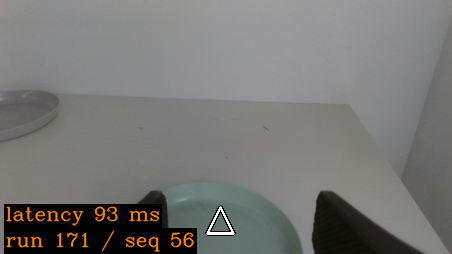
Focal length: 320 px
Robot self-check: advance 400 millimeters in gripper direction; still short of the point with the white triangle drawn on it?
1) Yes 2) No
2) No
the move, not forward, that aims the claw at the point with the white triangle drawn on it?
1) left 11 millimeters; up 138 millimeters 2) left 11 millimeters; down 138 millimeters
2) left 11 millimeters; down 138 millimeters
